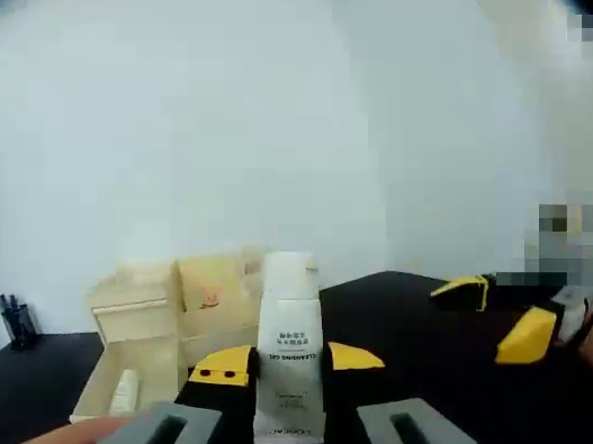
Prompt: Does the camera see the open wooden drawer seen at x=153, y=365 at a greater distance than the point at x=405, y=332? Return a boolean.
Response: False

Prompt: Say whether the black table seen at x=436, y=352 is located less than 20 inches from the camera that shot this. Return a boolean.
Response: True

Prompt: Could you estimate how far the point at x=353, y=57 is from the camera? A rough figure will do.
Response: Roughly 26 inches.

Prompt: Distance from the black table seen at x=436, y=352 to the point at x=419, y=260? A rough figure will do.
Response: Roughly 15 inches.

